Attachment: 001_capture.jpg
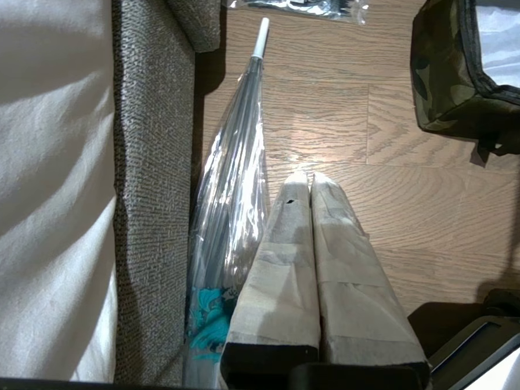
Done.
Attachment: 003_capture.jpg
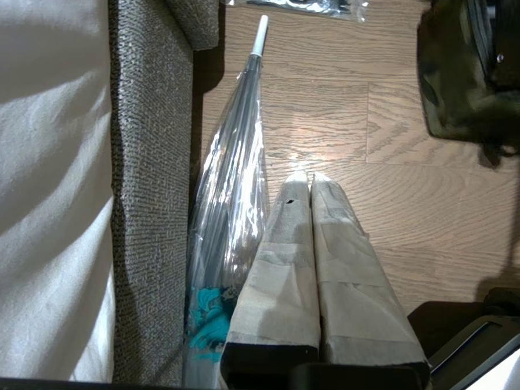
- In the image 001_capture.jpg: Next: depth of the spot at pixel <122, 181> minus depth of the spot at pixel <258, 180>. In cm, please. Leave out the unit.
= -28.8
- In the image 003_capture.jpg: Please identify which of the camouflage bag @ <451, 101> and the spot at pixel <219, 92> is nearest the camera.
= camouflage bag @ <451, 101>
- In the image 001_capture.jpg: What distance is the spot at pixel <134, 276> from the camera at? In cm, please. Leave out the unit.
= 31.1
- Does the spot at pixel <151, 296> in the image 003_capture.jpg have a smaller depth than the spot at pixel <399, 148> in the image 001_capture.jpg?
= yes
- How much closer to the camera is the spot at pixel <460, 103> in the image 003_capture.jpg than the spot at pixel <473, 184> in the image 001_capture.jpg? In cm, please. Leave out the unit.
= 9.7
